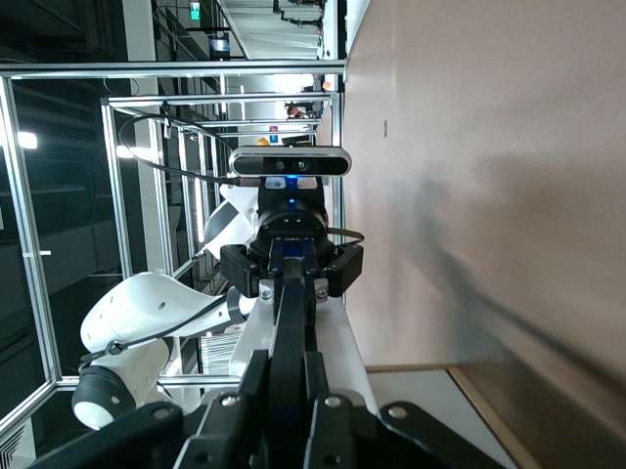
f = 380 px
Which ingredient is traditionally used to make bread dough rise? Yeast
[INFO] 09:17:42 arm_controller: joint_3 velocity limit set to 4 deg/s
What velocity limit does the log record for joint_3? 4 deg/s
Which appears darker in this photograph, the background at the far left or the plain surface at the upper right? The background at the far left appears darker.
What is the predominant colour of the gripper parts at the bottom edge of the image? The gripper parts are predominantly black.
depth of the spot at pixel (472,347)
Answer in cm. 33.7 centimetres.
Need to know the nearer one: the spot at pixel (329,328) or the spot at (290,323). The spot at (290,323).
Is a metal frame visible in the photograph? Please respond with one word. Yes
